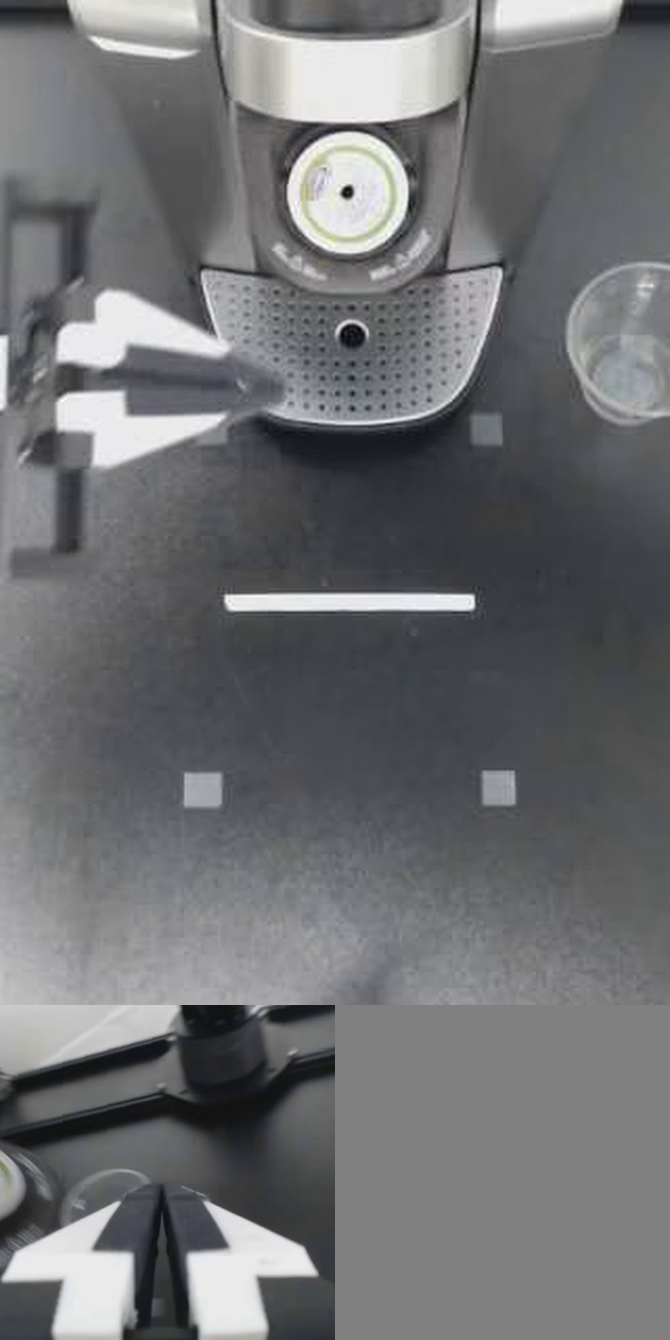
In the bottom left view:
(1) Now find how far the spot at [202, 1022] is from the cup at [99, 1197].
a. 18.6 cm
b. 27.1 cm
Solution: b
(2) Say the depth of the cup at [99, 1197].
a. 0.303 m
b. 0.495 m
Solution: b
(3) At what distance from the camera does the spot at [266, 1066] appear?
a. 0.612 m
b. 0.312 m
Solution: a
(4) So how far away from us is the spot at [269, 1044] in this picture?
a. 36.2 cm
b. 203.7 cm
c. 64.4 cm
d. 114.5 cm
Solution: c
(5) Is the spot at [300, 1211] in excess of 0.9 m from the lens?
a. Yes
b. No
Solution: b
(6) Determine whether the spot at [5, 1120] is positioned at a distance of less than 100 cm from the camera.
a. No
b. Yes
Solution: b
